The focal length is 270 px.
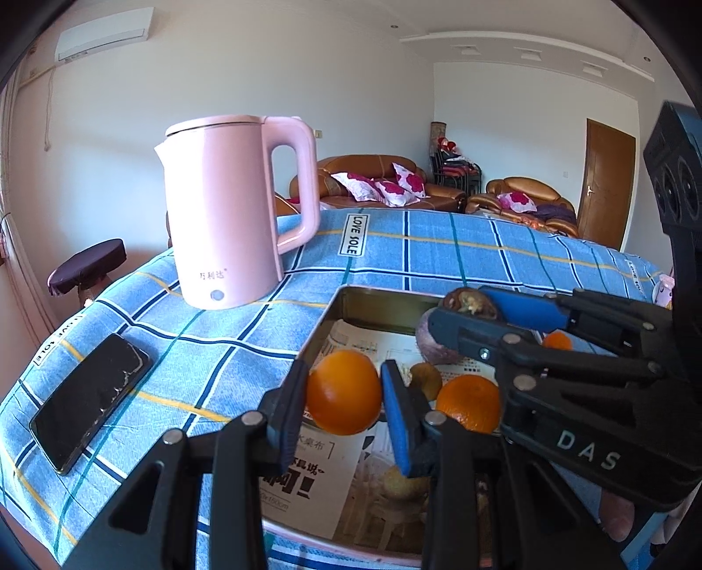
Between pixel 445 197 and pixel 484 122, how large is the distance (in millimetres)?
1767

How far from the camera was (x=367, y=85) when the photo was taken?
247.7 centimetres

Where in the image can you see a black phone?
(87, 395)

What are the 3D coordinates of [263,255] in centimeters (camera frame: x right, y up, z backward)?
(-9.3, 5.1, -29.9)

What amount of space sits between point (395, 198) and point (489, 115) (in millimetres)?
2681

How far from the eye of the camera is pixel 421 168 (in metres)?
3.696

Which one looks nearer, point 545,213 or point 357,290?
point 357,290

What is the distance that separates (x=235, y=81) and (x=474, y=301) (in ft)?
8.261

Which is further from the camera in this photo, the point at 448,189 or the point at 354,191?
the point at 448,189

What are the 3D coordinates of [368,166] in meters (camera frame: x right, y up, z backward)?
(0.268, 1.442, -2.638)

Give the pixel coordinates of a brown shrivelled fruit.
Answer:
(469,301)

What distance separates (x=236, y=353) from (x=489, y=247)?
37.5 centimetres

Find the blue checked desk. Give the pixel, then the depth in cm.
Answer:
(438, 251), 36.5 cm

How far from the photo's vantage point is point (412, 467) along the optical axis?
0.064 meters

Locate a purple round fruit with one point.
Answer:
[432, 347]

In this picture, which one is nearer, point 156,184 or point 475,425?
point 475,425

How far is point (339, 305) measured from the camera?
0.237 m

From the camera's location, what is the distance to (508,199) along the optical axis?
2.715 m

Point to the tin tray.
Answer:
[377,299]

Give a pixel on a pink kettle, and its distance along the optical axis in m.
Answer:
[228,219], 0.254 m

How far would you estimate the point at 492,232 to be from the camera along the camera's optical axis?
38.5 centimetres

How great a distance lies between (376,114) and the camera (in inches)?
108.75

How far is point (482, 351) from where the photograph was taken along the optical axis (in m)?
0.095
